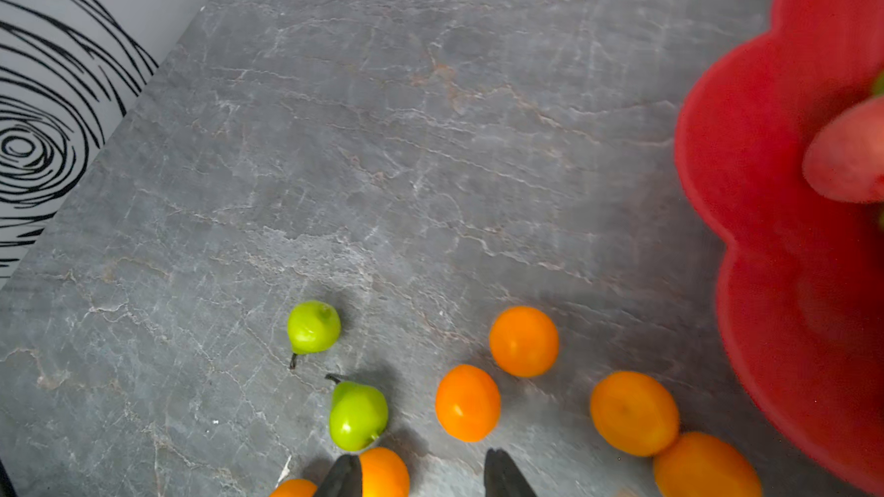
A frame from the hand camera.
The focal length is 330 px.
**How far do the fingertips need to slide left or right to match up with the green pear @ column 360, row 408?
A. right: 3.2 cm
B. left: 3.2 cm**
B

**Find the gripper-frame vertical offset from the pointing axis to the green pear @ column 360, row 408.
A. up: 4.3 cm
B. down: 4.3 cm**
B

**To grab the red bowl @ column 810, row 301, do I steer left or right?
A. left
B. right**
B

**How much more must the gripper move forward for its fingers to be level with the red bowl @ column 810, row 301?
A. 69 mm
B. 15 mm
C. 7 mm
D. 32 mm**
A

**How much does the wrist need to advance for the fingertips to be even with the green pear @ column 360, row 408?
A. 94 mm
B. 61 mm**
B

